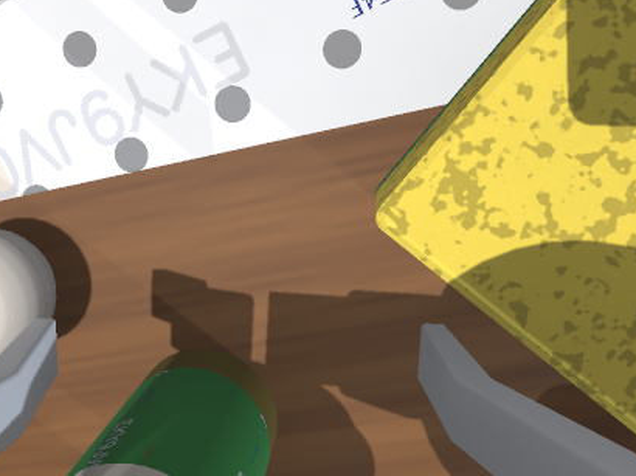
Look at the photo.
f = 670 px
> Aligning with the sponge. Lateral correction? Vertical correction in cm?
The end effector points straight at the sponge after shifting 7.6 centimeters right and 3.7 centimeters up.
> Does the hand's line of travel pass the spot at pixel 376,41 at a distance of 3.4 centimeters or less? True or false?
False.
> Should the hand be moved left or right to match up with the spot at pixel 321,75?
The spot at pixel 321,75 is positioned to the gripper's right.
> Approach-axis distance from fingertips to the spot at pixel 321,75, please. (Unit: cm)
Counting only the direction the gripper points, the spot at pixel 321,75 is ahead of the jaw tips by 4.4 centimeters.
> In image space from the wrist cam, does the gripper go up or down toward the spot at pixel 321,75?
To be aimed dead at the spot at pixel 321,75, I should move in my camera view up.
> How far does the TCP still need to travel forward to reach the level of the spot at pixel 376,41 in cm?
Only counting the approach direction, the spot at pixel 376,41 is forward of the fingertip plane by 4.1 centimeters.
